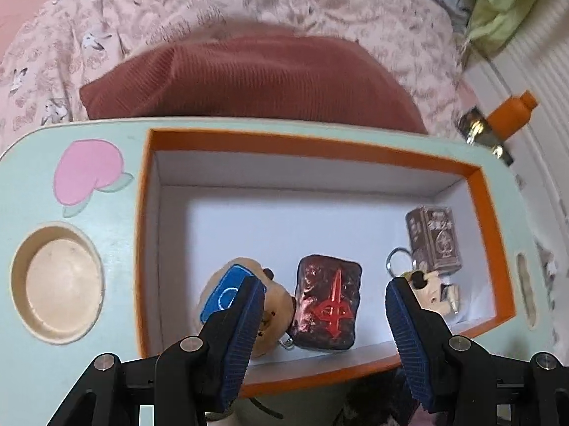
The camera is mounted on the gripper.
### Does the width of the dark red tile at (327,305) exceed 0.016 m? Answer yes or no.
yes

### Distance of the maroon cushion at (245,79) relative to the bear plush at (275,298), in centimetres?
16.7 cm

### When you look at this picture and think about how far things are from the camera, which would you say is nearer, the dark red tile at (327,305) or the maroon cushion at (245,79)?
the dark red tile

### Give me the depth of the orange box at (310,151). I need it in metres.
0.185 m

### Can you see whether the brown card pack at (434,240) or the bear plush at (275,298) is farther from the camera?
the brown card pack

